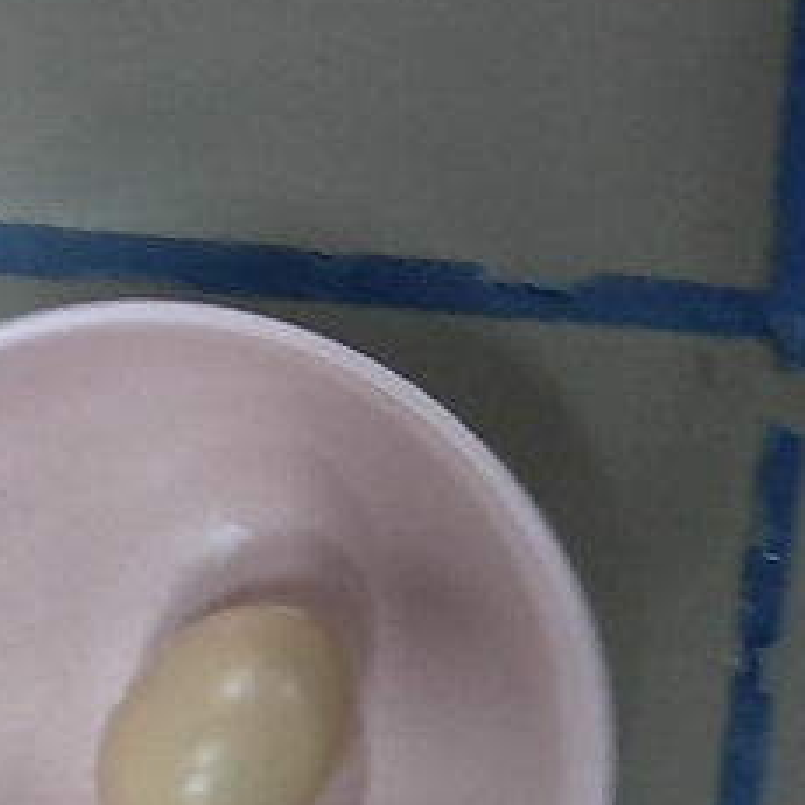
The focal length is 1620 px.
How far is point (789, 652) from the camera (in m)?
0.336
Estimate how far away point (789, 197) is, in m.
0.316
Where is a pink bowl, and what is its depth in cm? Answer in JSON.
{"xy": [92, 474], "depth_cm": 31.6}
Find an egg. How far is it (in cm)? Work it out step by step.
Position in the image: (225, 743)
Edge pixels: (140, 673), (313, 803)
Size in pixels = √((313 - 140)² + (803 - 673)²) = 216 px
Physical size ≈ 4.1 cm
Depth = focal length × physical size / size in pixels = 1620 × 4.1 / 216 = 30.7 cm
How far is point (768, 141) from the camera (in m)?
0.314
